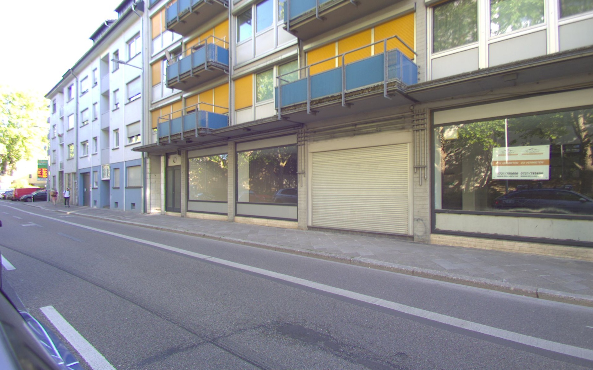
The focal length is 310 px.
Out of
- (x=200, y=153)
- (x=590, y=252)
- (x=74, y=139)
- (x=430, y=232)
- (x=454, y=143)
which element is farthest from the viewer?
(x=74, y=139)

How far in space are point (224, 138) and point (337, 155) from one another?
588 centimetres

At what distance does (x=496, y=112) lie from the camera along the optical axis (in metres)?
6.88

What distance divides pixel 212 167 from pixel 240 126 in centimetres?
641

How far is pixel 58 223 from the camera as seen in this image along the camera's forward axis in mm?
15264

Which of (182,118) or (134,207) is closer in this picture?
(182,118)

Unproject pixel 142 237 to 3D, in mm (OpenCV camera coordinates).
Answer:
(-5090, 1777, 10517)

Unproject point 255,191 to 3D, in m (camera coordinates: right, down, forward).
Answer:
(-2.28, 0.46, 19.31)

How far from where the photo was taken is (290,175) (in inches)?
859

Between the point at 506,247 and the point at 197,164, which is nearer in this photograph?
the point at 506,247

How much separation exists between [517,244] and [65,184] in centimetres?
3830

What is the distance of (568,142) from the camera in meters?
10.7

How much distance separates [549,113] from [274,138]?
7961 mm

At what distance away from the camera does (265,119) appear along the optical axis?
39.5 feet

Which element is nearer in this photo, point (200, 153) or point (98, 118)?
point (200, 153)

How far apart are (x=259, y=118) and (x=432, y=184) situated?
23.0 ft

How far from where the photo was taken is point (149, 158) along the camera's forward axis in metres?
18.5

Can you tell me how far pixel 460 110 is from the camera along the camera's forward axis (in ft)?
24.2

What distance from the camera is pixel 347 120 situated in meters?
9.33

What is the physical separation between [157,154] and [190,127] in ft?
20.3

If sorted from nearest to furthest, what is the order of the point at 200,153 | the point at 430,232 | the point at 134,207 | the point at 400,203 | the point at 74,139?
the point at 430,232 < the point at 400,203 < the point at 200,153 < the point at 134,207 < the point at 74,139

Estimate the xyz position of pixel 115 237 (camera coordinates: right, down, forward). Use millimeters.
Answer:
(-5932, 1749, 10337)

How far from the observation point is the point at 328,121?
983 centimetres
